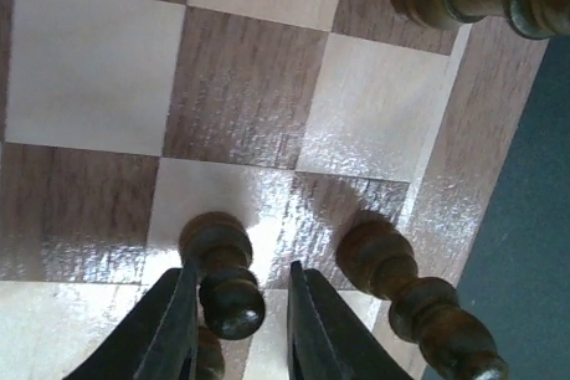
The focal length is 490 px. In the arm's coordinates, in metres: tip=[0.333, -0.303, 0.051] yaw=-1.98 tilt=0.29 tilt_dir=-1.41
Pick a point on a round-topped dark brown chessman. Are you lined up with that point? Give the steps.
Round-topped dark brown chessman: pixel (429, 317)
Spot straight below the gripper: (245, 292)
Error right in the picture ≈ 0.031 m
Error up in the picture ≈ -0.001 m
Picture right, in the arm's axes = (cos(yaw), sin(yaw)) = (cos(-1.98), sin(-1.98)) = (-0.398, -0.917)
Picture up, in the arm's axes = (-sin(yaw), cos(yaw)) = (0.917, -0.398)
Move = error right * picture right + error up * picture up = 0.031 * (-0.398, -0.917) + (-0.001) * (0.917, -0.398) = (-0.013, -0.028) m
Goal = tip + move = (0.333, -0.303) + (-0.013, -0.028) = (0.320, -0.331) m
Length of the move = sqrt((-0.013)^2 + (-0.028)^2) = 0.031 m
Lined up (within 0.02 m)? 0.031 >= 0.02, so no
